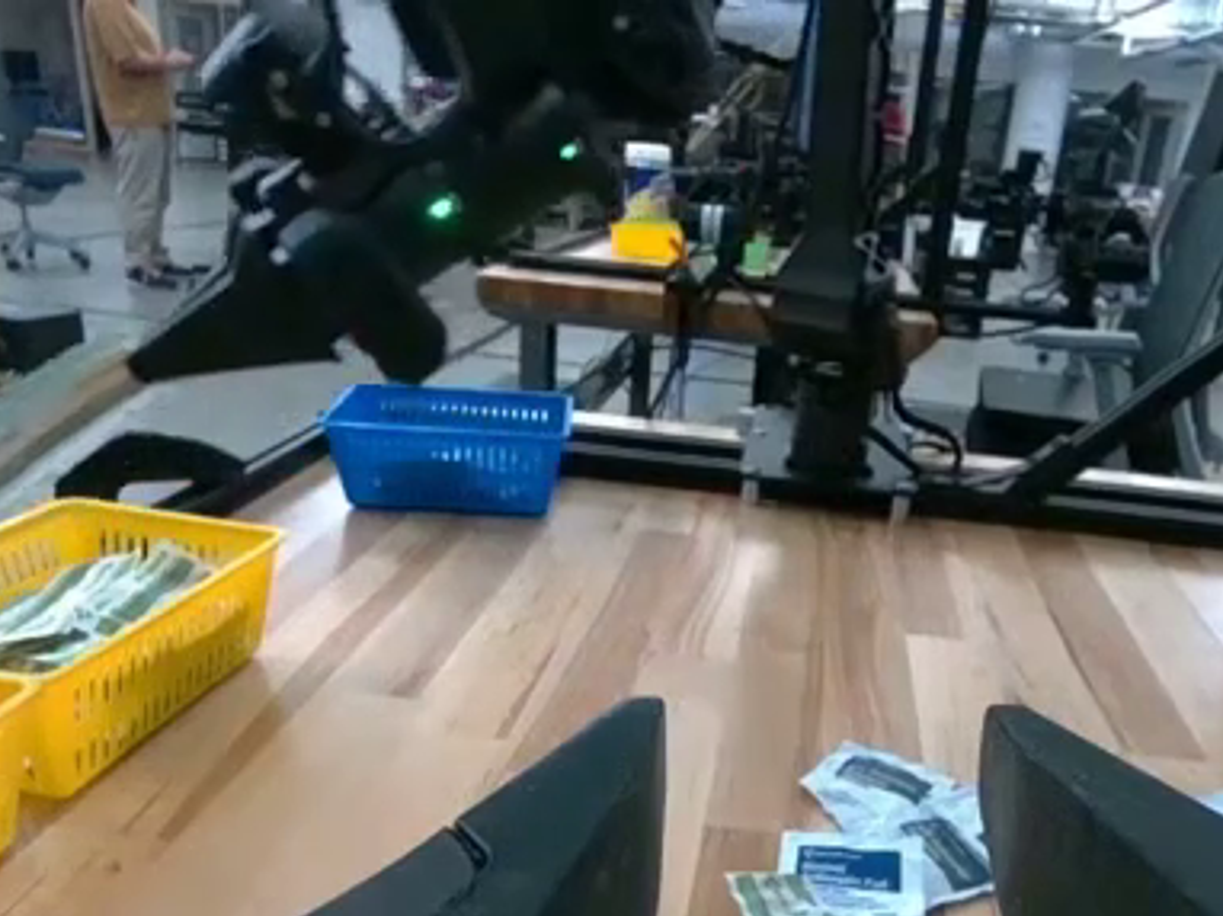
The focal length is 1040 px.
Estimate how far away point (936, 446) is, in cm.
82.2
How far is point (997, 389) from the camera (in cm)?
177.5
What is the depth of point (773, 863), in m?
0.377
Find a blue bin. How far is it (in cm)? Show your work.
Location: (453, 449)
Endpoints: (330, 444), (557, 455)
Apparent size = √((557 - 330)² + (455 - 444)²) = 227 px
True size ≈ 14.0 cm
Distance from the camera = focal length × true size / apparent size = 1040 × 14.0 / 227 = 64.1 cm
